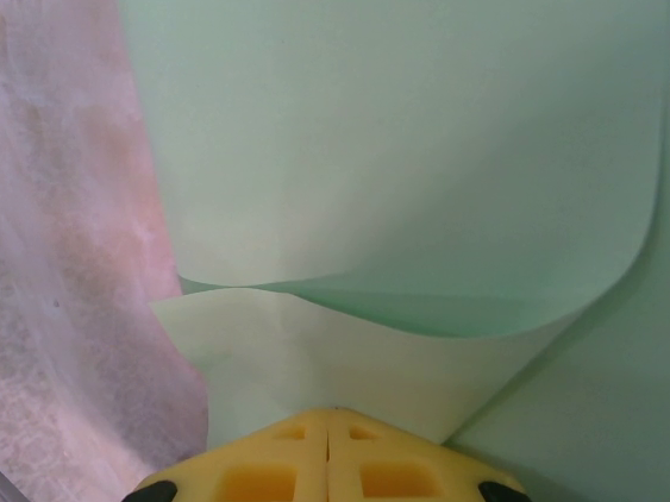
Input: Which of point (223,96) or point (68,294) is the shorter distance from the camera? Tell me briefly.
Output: It looks like point (223,96) is nearer.
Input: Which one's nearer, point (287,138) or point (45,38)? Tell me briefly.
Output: It looks like point (287,138) is nearer.
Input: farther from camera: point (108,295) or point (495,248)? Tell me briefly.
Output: Point (108,295), it's more distant.
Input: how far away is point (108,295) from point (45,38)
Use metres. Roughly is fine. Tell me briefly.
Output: approx 0.07 m
